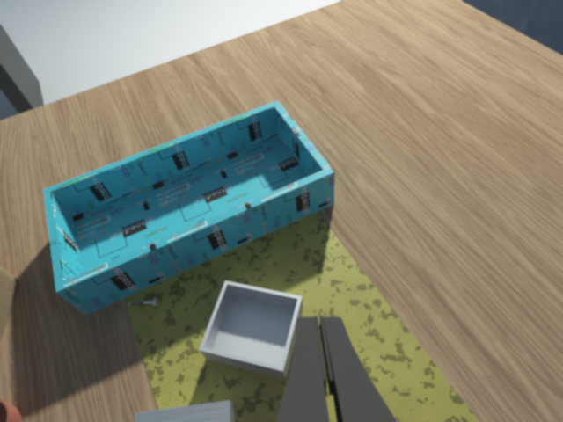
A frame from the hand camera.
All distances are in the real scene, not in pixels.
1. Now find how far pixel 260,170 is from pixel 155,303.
17.6 cm.
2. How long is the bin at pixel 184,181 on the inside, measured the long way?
24.3 cm.
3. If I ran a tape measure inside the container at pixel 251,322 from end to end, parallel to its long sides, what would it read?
6.2 cm.
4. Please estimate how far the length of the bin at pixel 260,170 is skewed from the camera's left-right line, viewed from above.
26°.
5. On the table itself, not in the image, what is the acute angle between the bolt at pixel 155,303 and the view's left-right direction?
2°.
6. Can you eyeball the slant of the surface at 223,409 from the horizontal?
0°.
